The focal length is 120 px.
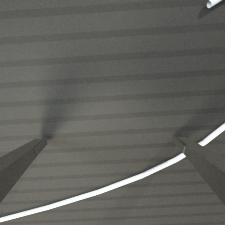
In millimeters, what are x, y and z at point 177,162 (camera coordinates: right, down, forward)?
(57, 44, 108)

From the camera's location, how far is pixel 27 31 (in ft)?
0.259

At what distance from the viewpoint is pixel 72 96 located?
0.091 meters

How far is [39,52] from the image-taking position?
8.2cm

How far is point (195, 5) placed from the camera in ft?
0.246

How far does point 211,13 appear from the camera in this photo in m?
0.076

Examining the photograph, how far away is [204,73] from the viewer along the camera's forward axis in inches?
3.41

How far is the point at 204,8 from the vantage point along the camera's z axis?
76 millimetres

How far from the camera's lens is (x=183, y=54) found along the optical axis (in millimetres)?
83

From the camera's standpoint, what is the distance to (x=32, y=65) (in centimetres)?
8.5

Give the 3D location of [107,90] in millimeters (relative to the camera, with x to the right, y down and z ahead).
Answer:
(-4, -16, 90)
